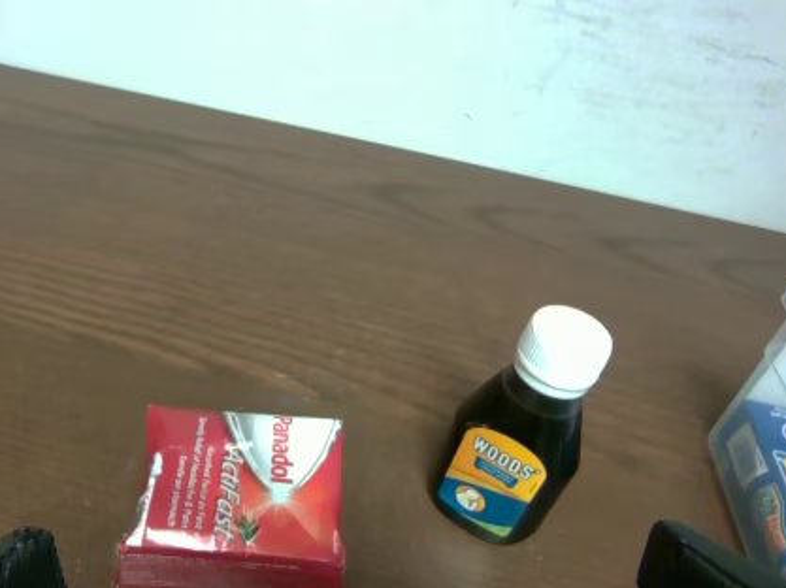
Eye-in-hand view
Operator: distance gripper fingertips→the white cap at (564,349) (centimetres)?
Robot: 15 cm
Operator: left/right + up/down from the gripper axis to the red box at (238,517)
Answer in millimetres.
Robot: 37 mm to the left, then 90 mm down
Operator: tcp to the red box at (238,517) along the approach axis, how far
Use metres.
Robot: 0.11 m
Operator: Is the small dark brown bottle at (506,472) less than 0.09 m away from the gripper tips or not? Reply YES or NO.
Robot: NO
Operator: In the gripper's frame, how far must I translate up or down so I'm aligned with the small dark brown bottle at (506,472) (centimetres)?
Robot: 8 cm down
